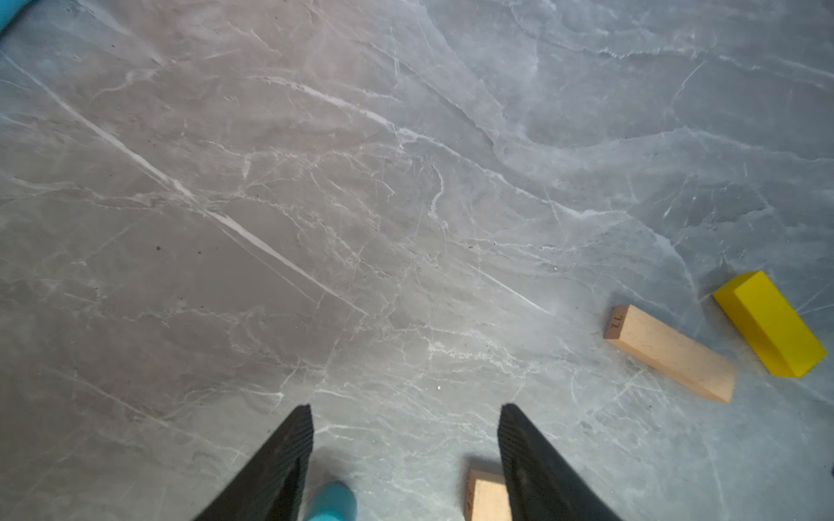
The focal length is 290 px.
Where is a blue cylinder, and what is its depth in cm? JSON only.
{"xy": [337, 494], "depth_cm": 16.3}
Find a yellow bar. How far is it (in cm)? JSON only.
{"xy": [745, 310], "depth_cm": 19.9}
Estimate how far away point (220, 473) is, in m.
0.17
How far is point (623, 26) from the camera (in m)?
0.28
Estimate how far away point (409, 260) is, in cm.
20.9
